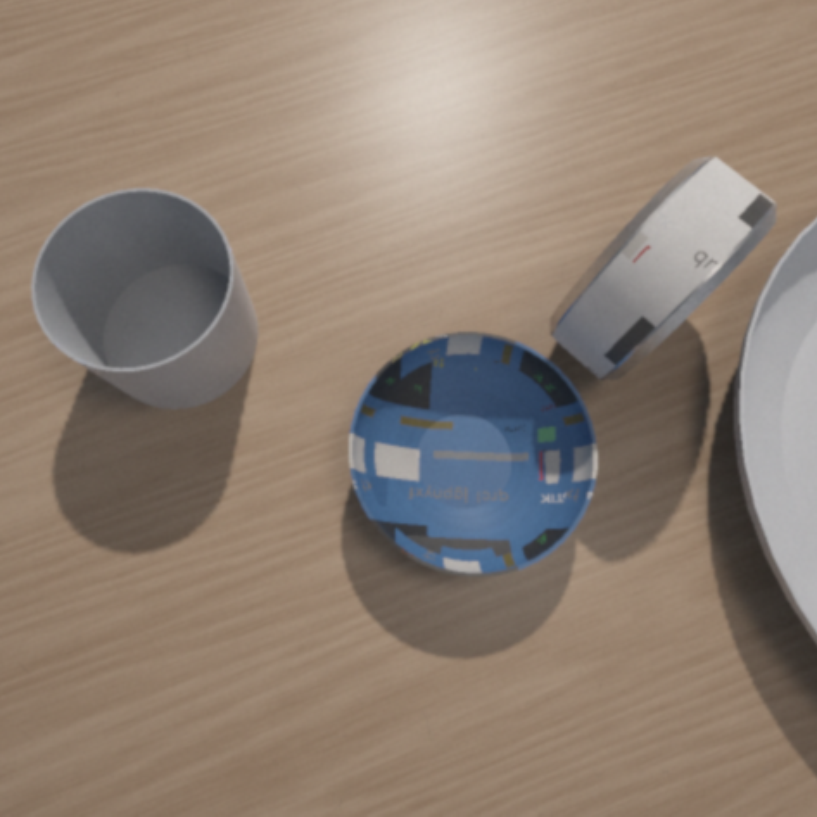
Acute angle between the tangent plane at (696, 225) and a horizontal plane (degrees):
8
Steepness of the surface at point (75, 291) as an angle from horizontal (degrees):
88
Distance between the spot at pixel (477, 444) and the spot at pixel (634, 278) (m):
0.093
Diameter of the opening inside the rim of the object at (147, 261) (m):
0.069
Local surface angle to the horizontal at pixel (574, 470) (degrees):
54
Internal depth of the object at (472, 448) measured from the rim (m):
0.027
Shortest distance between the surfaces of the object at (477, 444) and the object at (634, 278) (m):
0.008
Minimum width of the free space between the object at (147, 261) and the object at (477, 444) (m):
0.054
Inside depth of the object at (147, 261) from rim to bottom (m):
0.055
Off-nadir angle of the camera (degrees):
15
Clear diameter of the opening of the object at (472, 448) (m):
0.091
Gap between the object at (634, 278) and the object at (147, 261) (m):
0.119
